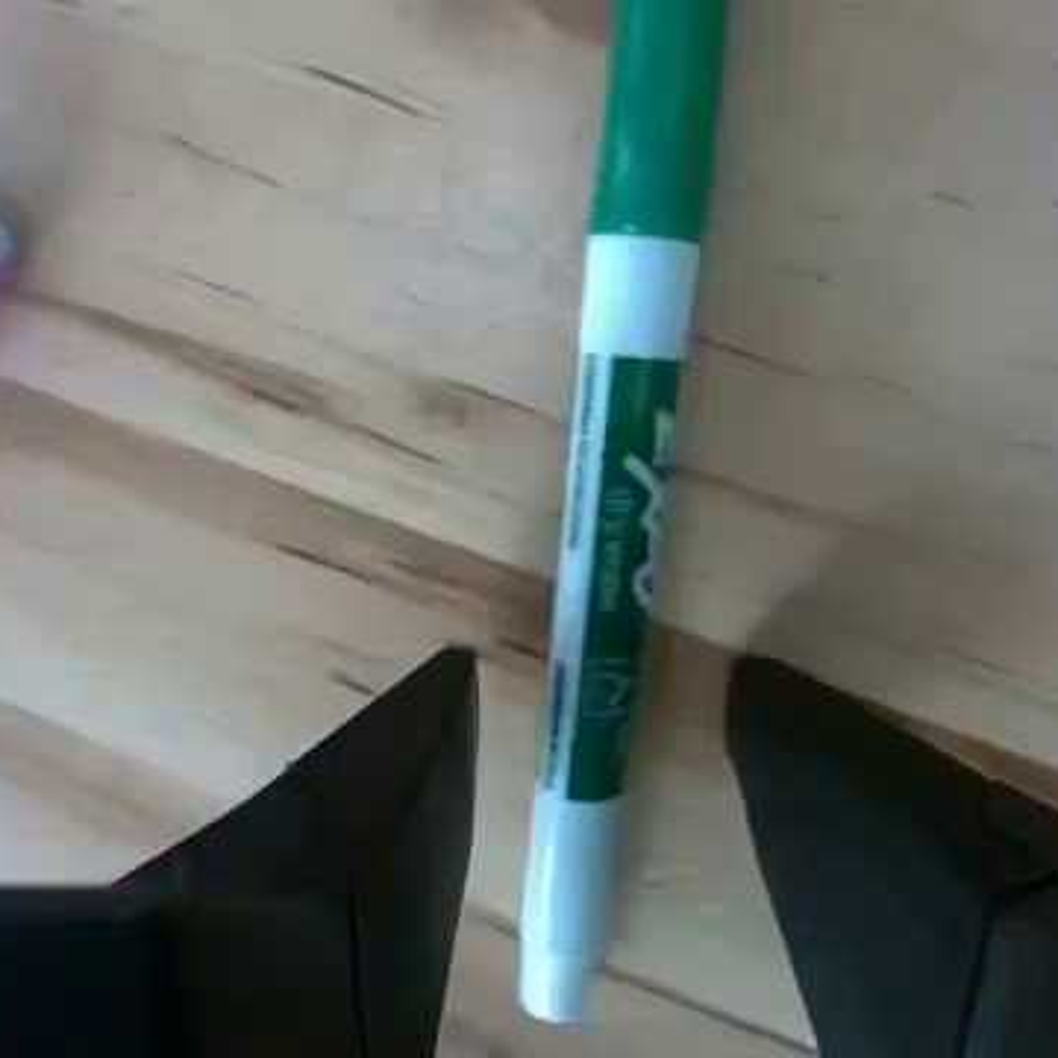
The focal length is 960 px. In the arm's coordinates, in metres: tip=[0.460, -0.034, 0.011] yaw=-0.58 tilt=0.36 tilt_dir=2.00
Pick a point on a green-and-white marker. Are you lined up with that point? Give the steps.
Green-and-white marker: at (621, 504)
Going straight down, the gripper lands at: (628, 703)
Gap right in the picture ≈ 0.001 m
Gap up in the picture ≈ 0.024 m
Picture right, in the arm's axes = (cos(yaw), sin(yaw)) = (cos(-0.58), sin(-0.58)) = (0.836, -0.548)
Picture up, in the arm's axes = (-sin(yaw), cos(yaw)) = (0.548, 0.836)
Move = gap right × picture right + gap up × picture up = 0.001 × (0.836, -0.548) + 0.024 × (0.548, 0.836) = (0.014, 0.020) m
New position = tip + move = (0.460, -0.034) + (0.014, 0.020) = (0.474, -0.014) m
Length of the move = √(0.014² + 0.020²) = 0.024 m
Lined up (within 0.02 m)? 0.024 ≥ 0.02, so no
